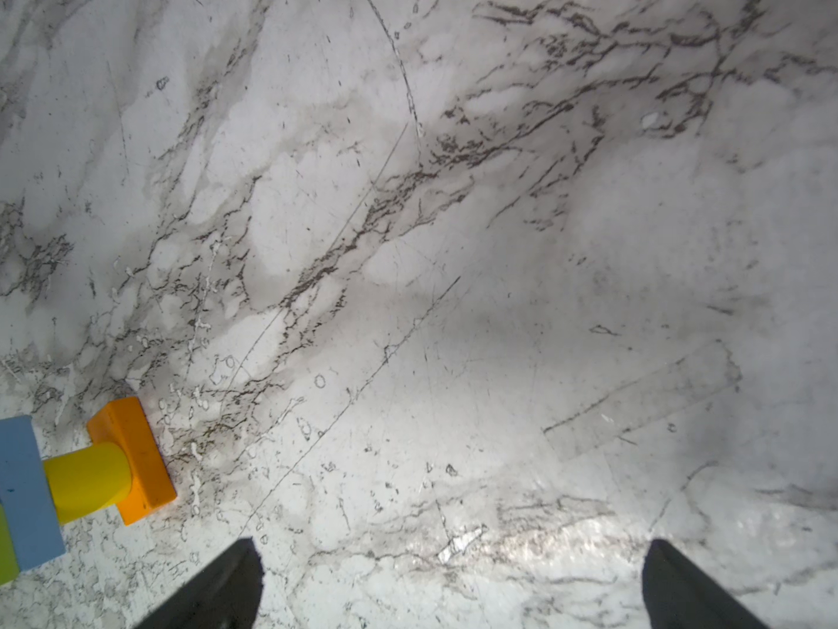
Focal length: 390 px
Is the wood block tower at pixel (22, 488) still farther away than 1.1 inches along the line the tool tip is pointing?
yes

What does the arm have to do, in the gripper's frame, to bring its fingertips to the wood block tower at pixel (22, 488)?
7.1 inches left, 1.6 inches down and 2.5 inches forward

